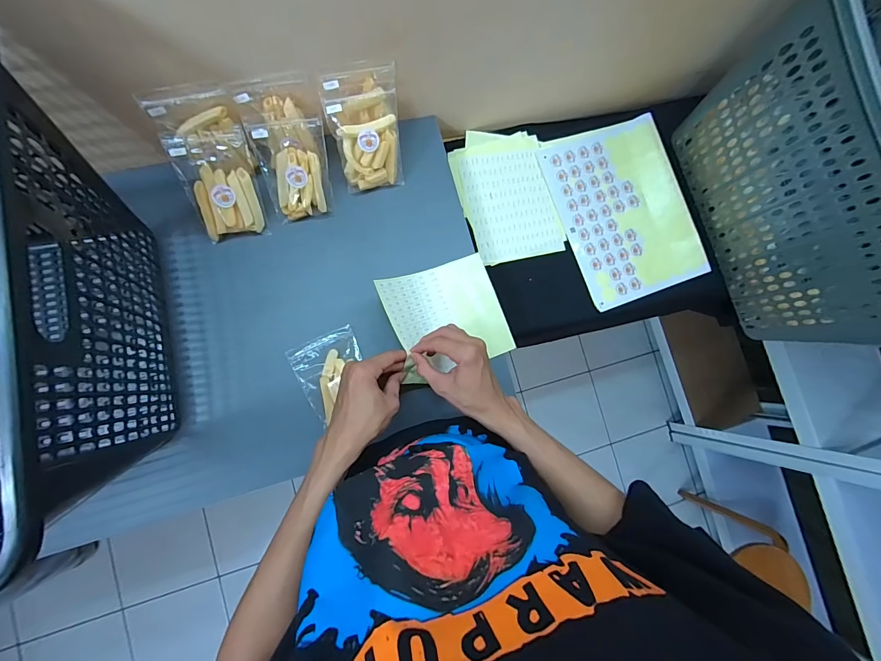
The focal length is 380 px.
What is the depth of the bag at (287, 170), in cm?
54.7
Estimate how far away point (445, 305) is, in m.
0.53
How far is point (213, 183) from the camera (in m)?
0.51
